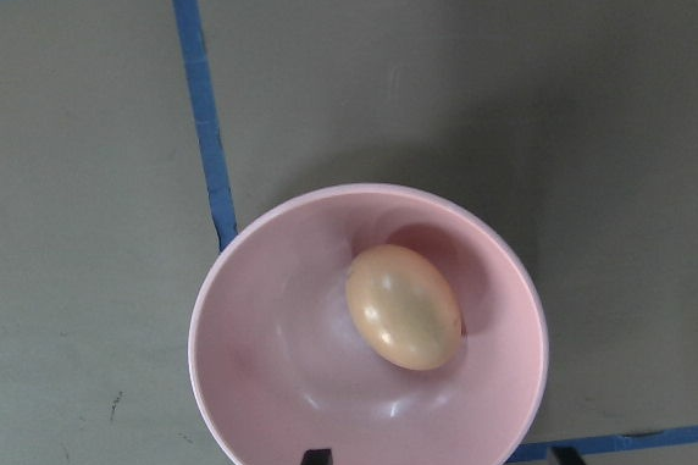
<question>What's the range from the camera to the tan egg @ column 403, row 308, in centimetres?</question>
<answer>22.8 cm from the camera.</answer>
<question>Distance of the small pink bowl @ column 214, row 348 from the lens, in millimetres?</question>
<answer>That's 221 mm.</answer>
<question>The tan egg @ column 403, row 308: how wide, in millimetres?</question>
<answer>Probably around 57 mm.</answer>
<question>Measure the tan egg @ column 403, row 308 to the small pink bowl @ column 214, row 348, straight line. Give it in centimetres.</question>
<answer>Estimated: 7.6 cm.</answer>
